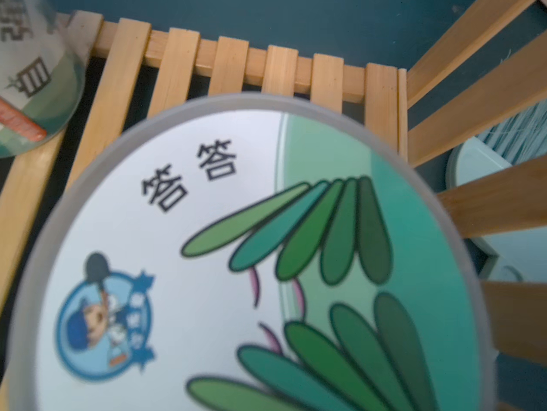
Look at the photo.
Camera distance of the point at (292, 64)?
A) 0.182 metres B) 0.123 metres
A)
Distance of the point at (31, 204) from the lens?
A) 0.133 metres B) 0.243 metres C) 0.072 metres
A)
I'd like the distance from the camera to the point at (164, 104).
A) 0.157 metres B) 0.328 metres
A)
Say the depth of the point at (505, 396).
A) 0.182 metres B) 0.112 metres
A)
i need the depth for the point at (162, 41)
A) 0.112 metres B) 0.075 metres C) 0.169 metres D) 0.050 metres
C)
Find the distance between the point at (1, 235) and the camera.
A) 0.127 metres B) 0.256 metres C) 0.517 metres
A)
